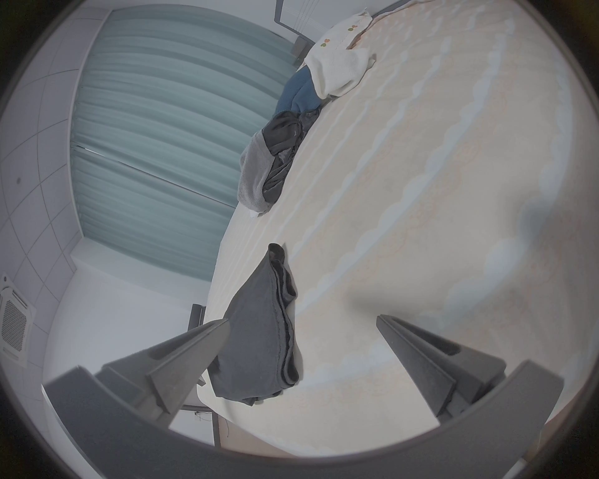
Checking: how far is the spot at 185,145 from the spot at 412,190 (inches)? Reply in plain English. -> Straight-line distance, the spot at 185,145 to the spot at 412,190: 72.2 inches.
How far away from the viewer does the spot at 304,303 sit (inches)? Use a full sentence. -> The camera sees the spot at 304,303 at a depth of 6.8 inches.
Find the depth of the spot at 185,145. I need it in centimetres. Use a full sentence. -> The spot at 185,145 lies at roughly 121.6 centimetres from the camera.
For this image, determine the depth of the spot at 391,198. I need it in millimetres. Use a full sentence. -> The range from the camera to the spot at 391,198 is 119 millimetres.
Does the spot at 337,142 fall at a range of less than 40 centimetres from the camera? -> yes
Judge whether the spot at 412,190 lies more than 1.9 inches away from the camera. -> yes
